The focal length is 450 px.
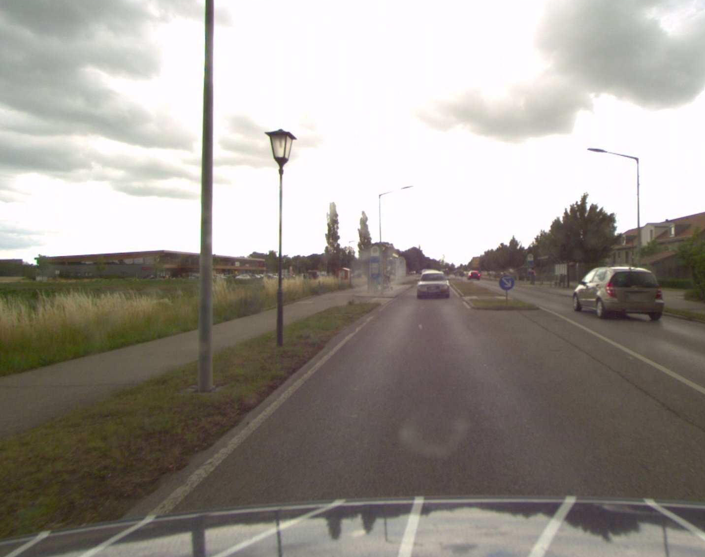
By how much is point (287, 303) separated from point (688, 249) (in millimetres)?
33850

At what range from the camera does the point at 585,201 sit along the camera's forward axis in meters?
31.1

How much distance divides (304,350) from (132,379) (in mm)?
2931

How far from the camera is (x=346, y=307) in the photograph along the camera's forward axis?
19588mm

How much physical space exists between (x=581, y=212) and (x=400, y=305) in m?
18.6

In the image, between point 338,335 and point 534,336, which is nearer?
point 534,336

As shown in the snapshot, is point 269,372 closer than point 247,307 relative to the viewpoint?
Yes

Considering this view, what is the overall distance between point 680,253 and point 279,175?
38888 millimetres

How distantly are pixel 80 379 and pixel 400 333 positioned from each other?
21.5ft

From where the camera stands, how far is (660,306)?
10.6 meters

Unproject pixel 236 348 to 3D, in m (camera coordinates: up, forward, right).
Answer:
(-1.49, 10.11, -2.37)

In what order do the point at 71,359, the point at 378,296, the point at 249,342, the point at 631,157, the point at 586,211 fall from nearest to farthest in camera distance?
the point at 71,359
the point at 249,342
the point at 631,157
the point at 378,296
the point at 586,211

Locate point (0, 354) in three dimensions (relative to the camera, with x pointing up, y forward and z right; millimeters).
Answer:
(-1330, 9019, -6085)

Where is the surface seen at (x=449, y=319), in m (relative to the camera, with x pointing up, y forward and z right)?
(-1.30, 13.89, 3.14)

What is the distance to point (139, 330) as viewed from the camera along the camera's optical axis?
12.4 metres

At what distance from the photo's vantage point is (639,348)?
812cm

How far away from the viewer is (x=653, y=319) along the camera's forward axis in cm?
1062

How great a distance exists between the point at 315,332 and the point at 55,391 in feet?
19.1

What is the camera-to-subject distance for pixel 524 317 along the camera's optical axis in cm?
1346

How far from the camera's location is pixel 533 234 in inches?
1952

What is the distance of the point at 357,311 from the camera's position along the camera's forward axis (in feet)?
58.3

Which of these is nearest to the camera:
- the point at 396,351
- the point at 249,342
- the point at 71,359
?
the point at 396,351

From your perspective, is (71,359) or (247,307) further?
(247,307)
